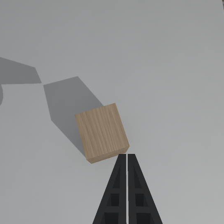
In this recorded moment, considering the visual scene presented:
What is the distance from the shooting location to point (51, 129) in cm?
21.9

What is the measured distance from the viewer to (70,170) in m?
0.21

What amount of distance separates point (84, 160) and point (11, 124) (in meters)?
0.09

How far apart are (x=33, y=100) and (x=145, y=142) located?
0.425 ft

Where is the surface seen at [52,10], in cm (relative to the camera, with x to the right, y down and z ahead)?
(-7.6, -13.1, 26.7)

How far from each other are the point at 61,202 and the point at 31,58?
0.16 metres

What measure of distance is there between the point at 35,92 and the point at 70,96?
0.04 meters

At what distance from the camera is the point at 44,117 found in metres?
0.22

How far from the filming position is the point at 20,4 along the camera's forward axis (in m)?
0.27

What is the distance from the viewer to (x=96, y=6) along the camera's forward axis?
27.0 centimetres

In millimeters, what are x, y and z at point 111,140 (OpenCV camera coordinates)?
(0, 23, 169)

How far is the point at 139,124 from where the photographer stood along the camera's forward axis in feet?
0.72

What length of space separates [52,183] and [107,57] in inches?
5.94

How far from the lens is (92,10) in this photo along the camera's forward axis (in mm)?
268

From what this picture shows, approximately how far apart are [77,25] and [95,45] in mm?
37

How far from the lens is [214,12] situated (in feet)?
0.89

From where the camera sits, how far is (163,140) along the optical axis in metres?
0.22

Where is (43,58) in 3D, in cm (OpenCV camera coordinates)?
(-8.1, -6.3, 24.5)
